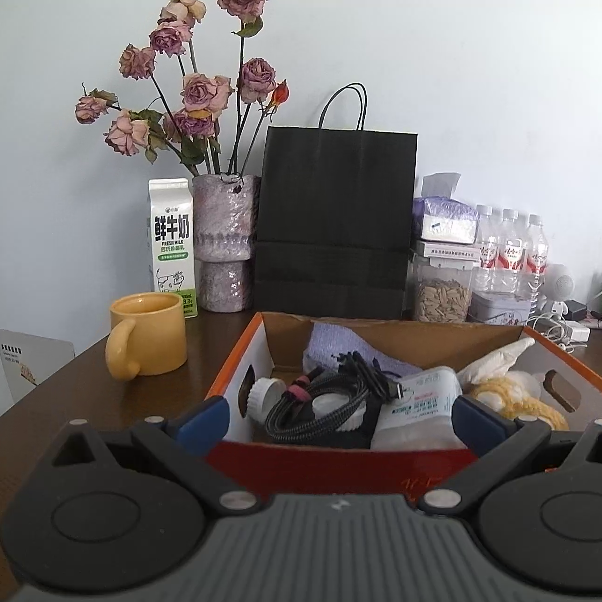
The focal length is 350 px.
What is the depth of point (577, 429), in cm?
26.4
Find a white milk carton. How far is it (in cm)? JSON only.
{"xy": [171, 243], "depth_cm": 50.3}
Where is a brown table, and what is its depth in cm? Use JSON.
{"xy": [86, 374], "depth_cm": 33.6}
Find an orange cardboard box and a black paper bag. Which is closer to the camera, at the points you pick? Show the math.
Orange cardboard box: at (339, 461), depth: about 17.0 cm
Black paper bag: at (337, 220), depth: about 55.4 cm
Comparison: 17.0 < 55.4
Closer: orange cardboard box
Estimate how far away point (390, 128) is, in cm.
60.6
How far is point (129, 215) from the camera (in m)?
0.64
